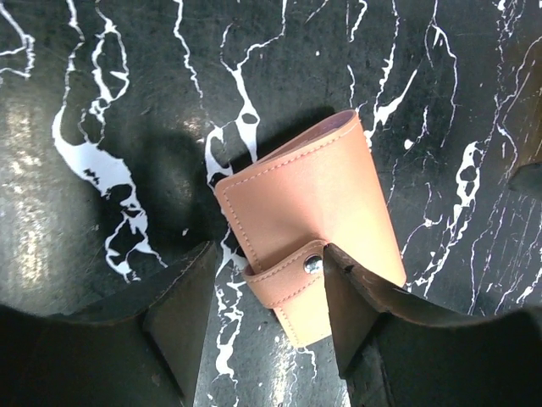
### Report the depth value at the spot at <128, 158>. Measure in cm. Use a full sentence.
The spot at <128, 158> appears at a camera distance of 12.8 centimeters.

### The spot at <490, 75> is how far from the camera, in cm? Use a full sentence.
The estimated depth of the spot at <490, 75> from the camera is 20.0 centimeters.

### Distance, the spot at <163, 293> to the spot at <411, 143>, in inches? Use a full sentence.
The Euclidean distance from the spot at <163, 293> to the spot at <411, 143> measures 6.3 inches.

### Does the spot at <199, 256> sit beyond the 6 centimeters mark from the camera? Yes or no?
Yes.

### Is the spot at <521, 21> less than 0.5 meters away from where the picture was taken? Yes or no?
Yes.

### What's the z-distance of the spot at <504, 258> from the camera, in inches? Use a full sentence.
From where the picture was taken, the spot at <504, 258> is about 10.4 inches away.

